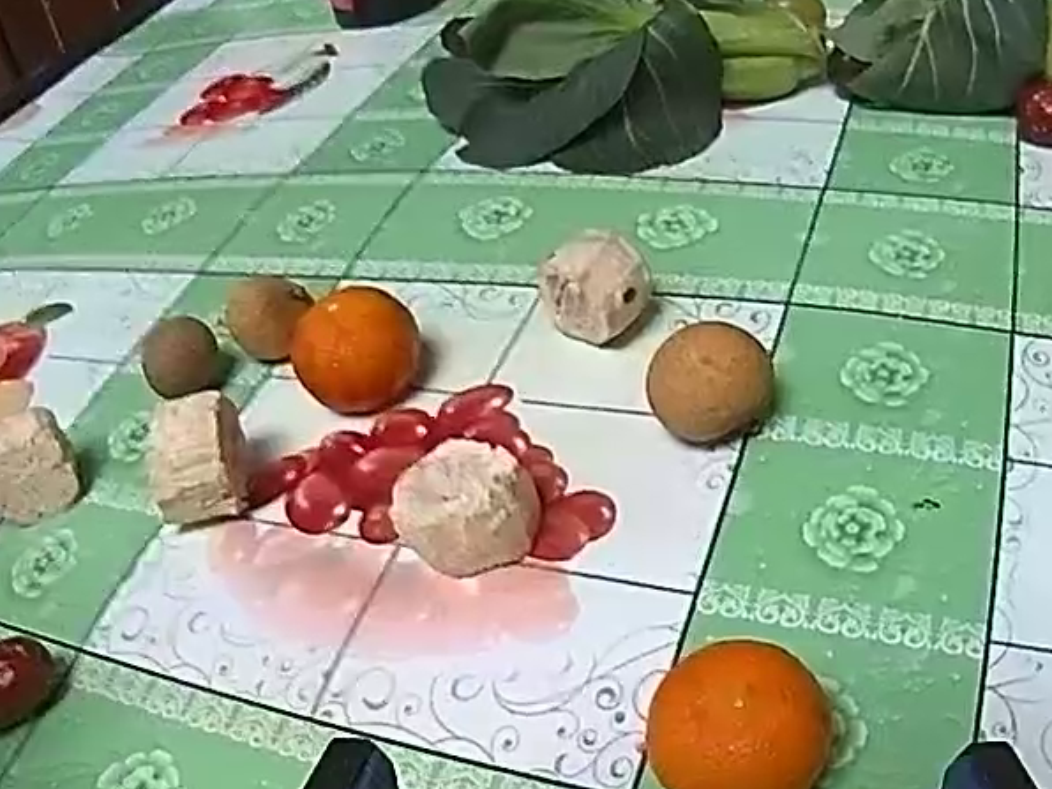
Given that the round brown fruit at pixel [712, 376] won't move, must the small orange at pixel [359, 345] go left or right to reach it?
Right
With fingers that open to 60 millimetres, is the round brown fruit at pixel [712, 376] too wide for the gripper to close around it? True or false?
False
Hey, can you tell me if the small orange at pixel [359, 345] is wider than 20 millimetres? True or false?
True
